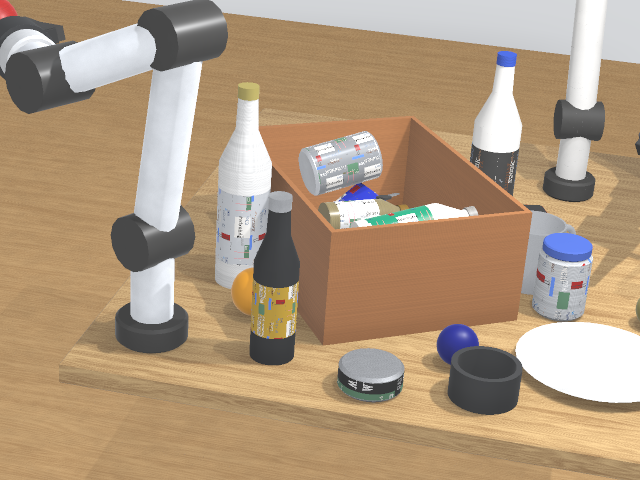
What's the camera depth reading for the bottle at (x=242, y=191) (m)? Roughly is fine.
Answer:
1.9
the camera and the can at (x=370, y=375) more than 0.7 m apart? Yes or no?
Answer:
yes
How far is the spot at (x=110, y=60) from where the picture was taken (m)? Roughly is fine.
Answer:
1.6
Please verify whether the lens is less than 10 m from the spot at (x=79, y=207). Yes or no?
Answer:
yes
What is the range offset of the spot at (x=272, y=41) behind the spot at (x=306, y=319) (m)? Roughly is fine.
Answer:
4.4
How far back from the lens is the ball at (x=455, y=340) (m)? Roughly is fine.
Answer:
1.8
